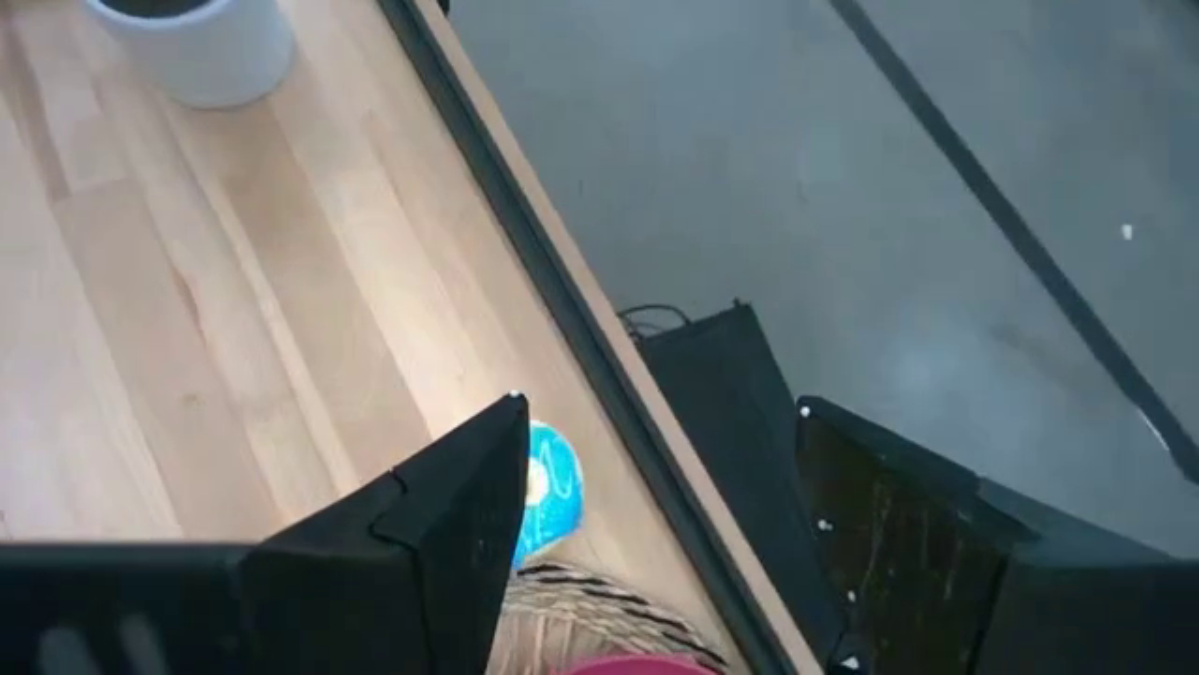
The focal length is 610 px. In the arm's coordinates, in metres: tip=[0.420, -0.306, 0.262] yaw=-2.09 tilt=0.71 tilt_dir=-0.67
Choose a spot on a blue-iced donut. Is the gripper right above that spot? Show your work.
Blue-iced donut: at (546, 492)
Spot straight below the gripper: (562, 512)
Gap right in the picture ~ -0.010 m
Gap up in the picture ~ 0.011 m
Picture right, in the arm's axes = (cos(yaw), sin(yaw)) = (cos(-2.09), sin(-2.09)) = (-0.496, -0.868)
Picture up, in the arm's axes = (-sin(yaw), cos(yaw)) = (0.868, -0.496)
Move = gap right * picture right + gap up * picture up = -0.010 * (-0.496, -0.868) + 0.011 * (0.868, -0.496) = (0.015, 0.003) m
New position = tip + move = (0.420, -0.306) + (0.015, 0.003) = (0.435, -0.303) m
Distance to move = sqrt(0.015**2 + 0.003**2) = 0.015 m
Lined up (within 0.02 m)? 0.015 < 0.02, so yes
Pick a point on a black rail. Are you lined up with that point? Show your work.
Black rail: at (561, 282)
Spot straight below the gripper: (562, 512)
Gap right in the picture ~ -0.004 m
Gap up in the picture ~ 0.145 m
Picture right, in the arm's axes = (cos(yaw), sin(yaw)) = (cos(-2.09), sin(-2.09)) = (-0.496, -0.868)
Picture up, in the arm's axes = (-sin(yaw), cos(yaw)) = (0.868, -0.496)
Move = gap right * picture right + gap up * picture up = -0.004 * (-0.496, -0.868) + 0.145 * (0.868, -0.496) = (0.128, -0.068) m
New position = tip + move = (0.420, -0.306) + (0.128, -0.068) = (0.548, -0.374) m
Distance to move = sqrt(0.128**2 + (-0.068)**2) = 0.145 m
Lined up (within 0.02 m)? 0.145 >= 0.02, so no
